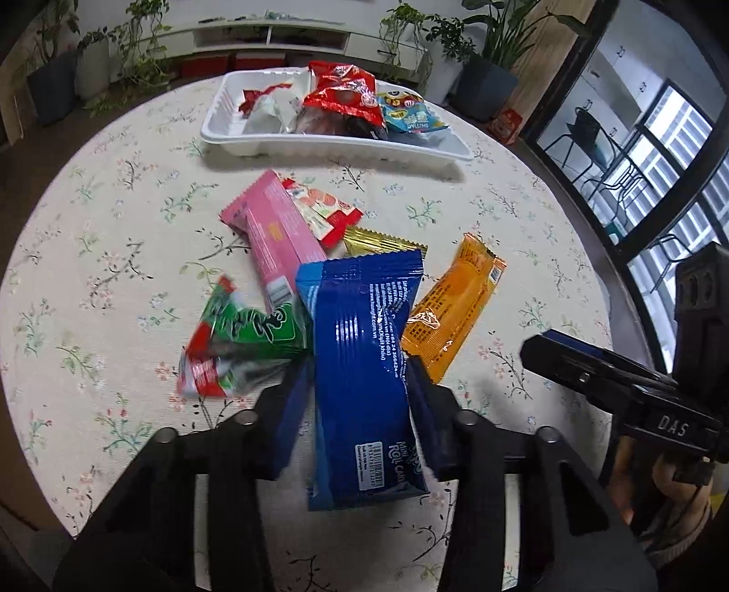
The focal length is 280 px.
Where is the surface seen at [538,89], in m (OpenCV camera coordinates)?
(1.754, -2.032, 1.842)

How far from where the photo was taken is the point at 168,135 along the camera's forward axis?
0.759ft

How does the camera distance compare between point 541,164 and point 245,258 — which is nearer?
point 245,258

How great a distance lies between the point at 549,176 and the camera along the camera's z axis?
2.245 m

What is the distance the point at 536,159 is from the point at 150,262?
10.733 ft

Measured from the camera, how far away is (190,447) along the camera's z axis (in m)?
0.067

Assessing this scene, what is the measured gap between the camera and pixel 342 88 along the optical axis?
24.1 centimetres

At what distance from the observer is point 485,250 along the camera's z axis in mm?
243

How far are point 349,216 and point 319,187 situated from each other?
49 mm

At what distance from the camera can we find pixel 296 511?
0.391 ft

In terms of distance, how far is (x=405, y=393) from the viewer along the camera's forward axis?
0.122m

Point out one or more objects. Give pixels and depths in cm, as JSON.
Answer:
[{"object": "green-and-red packet", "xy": [241, 338], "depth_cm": 13.1}, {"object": "small red-and-white packet", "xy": [323, 212], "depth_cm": 21.2}, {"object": "blue roll-cake packet", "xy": [364, 361], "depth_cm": 12.5}, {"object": "orange bar packet", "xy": [451, 310], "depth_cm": 19.8}, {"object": "gold packet", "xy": [382, 244], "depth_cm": 20.5}, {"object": "white tray", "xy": [255, 141], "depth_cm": 21.2}]

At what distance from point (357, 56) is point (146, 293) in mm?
2332

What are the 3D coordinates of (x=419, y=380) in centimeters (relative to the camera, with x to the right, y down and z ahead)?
(2.2, 3.3, 10.6)

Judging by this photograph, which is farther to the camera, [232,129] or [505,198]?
[505,198]

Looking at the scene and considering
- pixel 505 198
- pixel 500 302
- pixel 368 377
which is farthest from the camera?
pixel 505 198

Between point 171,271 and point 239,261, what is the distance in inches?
2.03

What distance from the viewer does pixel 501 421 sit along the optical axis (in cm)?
17.6
